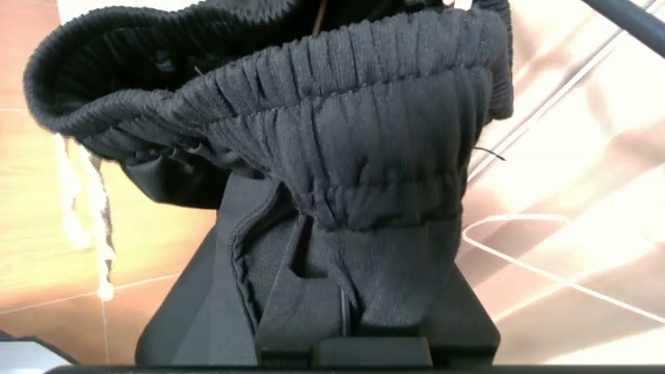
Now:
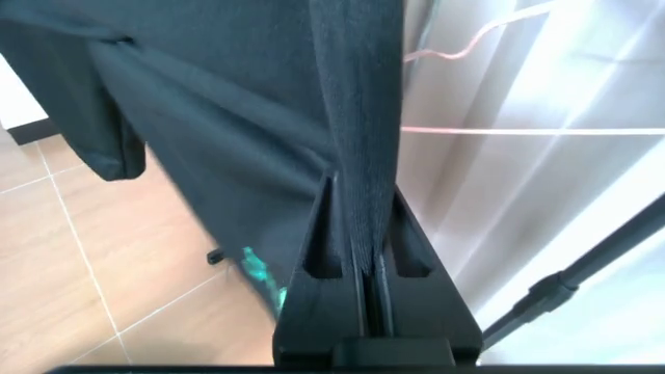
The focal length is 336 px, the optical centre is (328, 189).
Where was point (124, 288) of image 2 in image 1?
[121, 246]
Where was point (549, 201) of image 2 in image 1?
[556, 329]
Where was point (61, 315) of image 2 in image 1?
[55, 252]
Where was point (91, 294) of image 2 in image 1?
[89, 242]
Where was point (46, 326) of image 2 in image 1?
[37, 258]
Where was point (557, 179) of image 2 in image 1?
[571, 314]
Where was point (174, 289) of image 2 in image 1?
[166, 265]
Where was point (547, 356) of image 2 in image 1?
out of view
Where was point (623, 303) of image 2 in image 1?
out of view
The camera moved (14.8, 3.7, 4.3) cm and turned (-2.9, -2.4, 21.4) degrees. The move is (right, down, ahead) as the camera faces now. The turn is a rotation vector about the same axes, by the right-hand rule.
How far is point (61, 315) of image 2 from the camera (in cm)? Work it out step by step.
Match in image 1: (55, 252)
Lens distortion: small
Without the rotation = (55, 252) rotated by (2.9, 2.4, -21.4) degrees = (117, 321)
Parallax in x = 117 - 61 = 56 px
Pixels from centre = 117 - 328 = -211 px
Depth = (focal length * move right - pixels from centre * move ahead) / parallax = (336 * 14.8 - (-211) * 4.3) / 56 = (4972.8 - (-907.3)) / 56 = 5880.1 / 56 = 105.0 cm
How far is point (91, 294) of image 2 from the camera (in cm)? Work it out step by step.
Match in image 1: (89, 242)
Lens distortion: small
Without the rotation = (89, 242) rotated by (2.9, 2.4, -21.4) degrees = (143, 301)
Parallax in x = 143 - 91 = 52 px
Pixels from centre = 143 - 328 = -185 px
Depth = (focal length * move right - pixels from centre * move ahead) / parallax = (336 * 14.8 - (-185) * 4.3) / 52 = (4972.8 - (-795.5)) / 52 = 5768.3 / 52 = 110.9 cm
